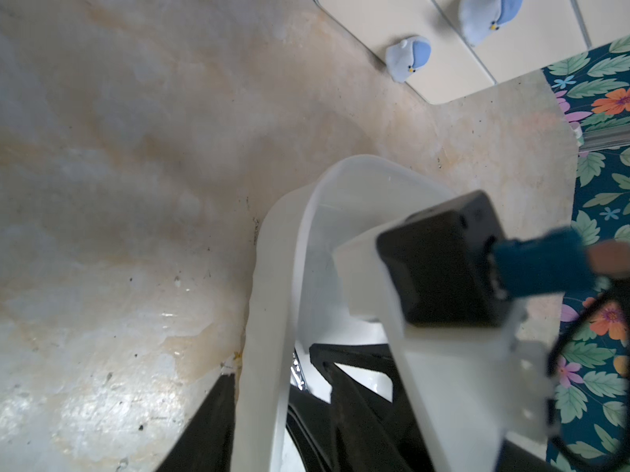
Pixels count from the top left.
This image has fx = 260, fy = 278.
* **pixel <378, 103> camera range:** 23.8 cm
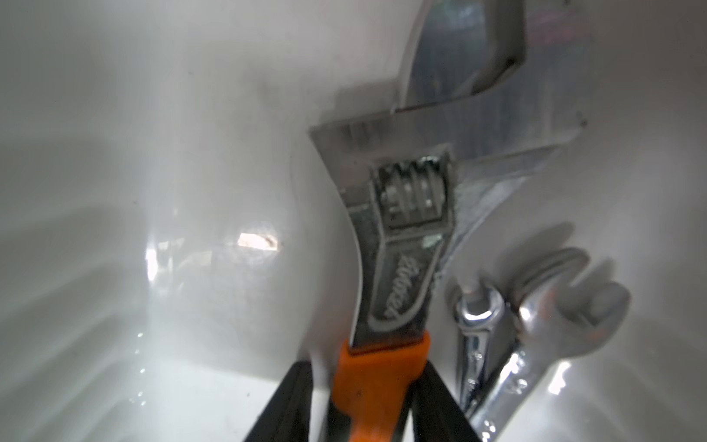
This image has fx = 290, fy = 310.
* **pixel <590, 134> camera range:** 6.8 cm
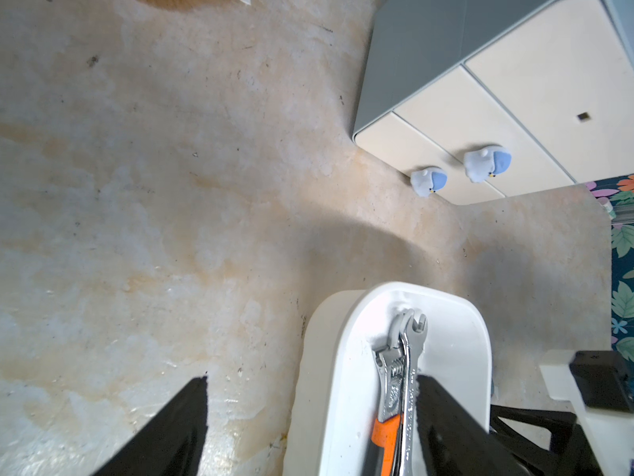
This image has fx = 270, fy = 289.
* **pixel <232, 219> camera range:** 19.1 cm
